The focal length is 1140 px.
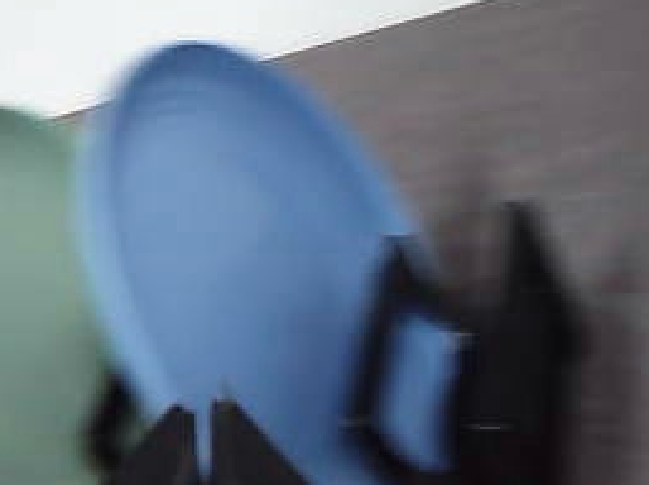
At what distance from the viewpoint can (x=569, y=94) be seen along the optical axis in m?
0.65

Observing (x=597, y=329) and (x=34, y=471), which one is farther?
(x=597, y=329)

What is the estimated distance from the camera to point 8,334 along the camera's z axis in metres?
0.49

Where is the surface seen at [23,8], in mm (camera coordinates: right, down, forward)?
(-231, -180, 852)

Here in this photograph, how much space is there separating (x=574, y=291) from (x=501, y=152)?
4.88 inches

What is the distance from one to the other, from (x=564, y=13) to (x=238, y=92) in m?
0.31

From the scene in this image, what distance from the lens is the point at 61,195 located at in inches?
21.21

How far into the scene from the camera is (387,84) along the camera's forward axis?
0.73 meters

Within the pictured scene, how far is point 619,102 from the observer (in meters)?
0.62

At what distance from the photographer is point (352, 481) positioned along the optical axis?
440mm

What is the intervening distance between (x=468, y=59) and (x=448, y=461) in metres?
0.34

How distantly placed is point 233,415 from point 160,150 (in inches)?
12.80

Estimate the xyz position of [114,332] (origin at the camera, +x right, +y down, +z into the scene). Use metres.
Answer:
(-0.068, 0.029, 0.367)

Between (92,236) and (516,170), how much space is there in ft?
0.98

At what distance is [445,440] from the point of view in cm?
45.0

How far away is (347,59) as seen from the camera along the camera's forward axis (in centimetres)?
78.3

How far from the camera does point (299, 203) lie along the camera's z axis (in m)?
0.49

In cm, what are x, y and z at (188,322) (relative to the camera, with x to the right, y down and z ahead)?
(-5.0, 2.9, 41.9)
